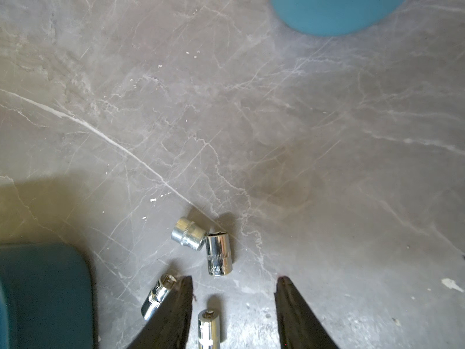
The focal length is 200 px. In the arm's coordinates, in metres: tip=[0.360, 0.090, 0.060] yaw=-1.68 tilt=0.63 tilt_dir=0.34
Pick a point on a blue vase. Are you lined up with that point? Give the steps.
Blue vase: pixel (316, 17)
Going straight down, the gripper lands at: (250, 255)
Error right in the image ≈ 0.047 m
Error up in the image ≈ 0.146 m
Image right, in the arm's axes = (cos(yaw), sin(yaw)) = (cos(-1.68), sin(-1.68)) = (-0.109, -0.994)
Image up, in the arm's axes = (-sin(yaw), cos(yaw)) = (0.994, -0.109)
Move = error right · image right + error up · image up = 0.047 · (-0.109, -0.994) + 0.146 · (0.994, -0.109) = (0.140, -0.063) m
Target = tip + move = (0.360, 0.090) + (0.140, -0.063) = (0.500, 0.027) m
Length of the move = √(0.140² + (-0.063)²) = 0.154 m
Lined up (within 0.02 m)? 0.154 ≥ 0.02, so no
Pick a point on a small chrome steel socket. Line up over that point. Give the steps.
Small chrome steel socket: pixel (159, 292)
Going straight down, the gripper lands at: (250, 255)
Error right in the image ≈ -0.066 m
Error up in the image ≈ -0.027 m
Image right, in the arm's axes = (cos(yaw), sin(yaw)) = (cos(-1.68), sin(-1.68)) = (-0.109, -0.994)
Image up, in the arm's axes = (-sin(yaw), cos(yaw)) = (0.994, -0.109)
Move = error right · image right + error up · image up = -0.066 · (-0.109, -0.994) + (-0.027) · (0.994, -0.109) = (-0.020, 0.069) m
Target = tip + move = (0.360, 0.090) + (-0.020, 0.069) = (0.340, 0.159) m
Length of the move = √((-0.020)² + 0.069²) = 0.072 m
Lined up to begin with (within 0.02 m)? 0.072 ≥ 0.02, so no
